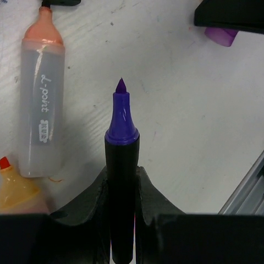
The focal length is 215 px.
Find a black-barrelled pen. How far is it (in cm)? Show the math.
Location: (121, 182)
Edges: (107, 171), (136, 171)
Apparent size = 136 - 107 = 29 px
Actual size ≈ 1.5 cm
Depth = focal length · actual size / apparent size = 215 · 1.5 / 29 = 11.1 cm
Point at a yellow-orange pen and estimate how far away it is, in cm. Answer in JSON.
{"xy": [15, 191], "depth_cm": 12.0}
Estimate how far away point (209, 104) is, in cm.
20.9
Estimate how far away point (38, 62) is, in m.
0.120
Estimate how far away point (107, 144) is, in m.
0.104
